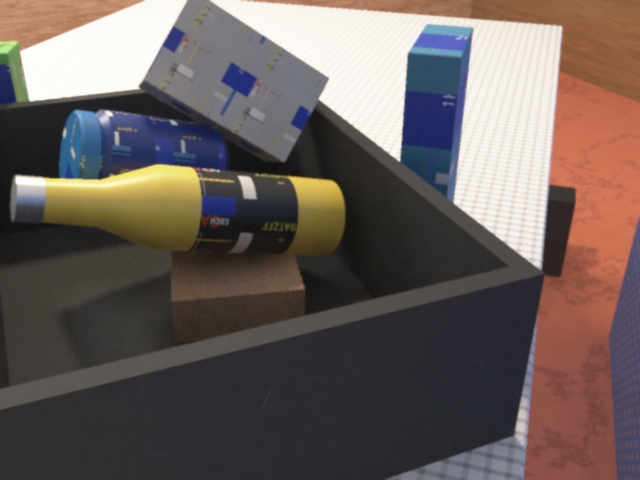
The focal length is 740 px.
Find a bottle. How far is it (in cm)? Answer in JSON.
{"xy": [193, 209], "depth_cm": 50.3}
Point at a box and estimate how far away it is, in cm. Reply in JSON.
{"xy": [232, 292], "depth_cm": 52.6}
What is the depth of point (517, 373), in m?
0.43
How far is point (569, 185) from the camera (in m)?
2.40
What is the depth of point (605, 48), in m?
3.23
